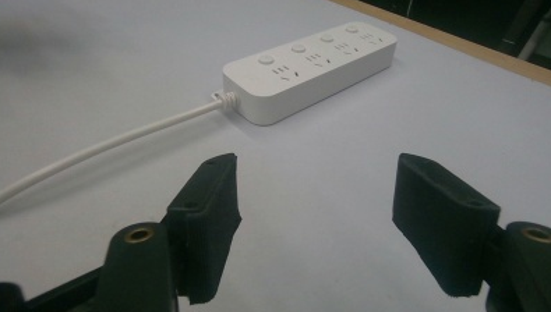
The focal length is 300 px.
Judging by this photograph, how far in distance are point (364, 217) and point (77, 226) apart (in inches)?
7.32

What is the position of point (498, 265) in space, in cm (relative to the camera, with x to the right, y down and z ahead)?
(5.0, 2.5, 6.6)

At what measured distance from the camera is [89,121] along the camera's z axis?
0.26 metres

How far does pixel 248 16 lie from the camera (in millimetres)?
450

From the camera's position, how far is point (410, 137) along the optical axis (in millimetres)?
270

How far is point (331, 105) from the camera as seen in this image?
0.30 metres

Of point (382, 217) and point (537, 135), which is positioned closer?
point (382, 217)

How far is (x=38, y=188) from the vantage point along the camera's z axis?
211 millimetres

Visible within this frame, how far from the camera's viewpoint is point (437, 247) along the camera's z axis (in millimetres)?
80

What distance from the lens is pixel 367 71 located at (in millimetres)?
330

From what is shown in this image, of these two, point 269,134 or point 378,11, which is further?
point 378,11

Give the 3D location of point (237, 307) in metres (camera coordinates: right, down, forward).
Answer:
(-0.020, 0.081, 0.162)

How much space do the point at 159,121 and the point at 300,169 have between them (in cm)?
11.5

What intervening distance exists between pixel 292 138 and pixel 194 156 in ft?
0.27

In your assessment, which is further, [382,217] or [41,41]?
[41,41]

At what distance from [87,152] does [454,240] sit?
0.22 m

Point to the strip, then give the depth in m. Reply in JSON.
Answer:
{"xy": [311, 67], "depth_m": 0.286}

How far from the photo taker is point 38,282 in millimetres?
166
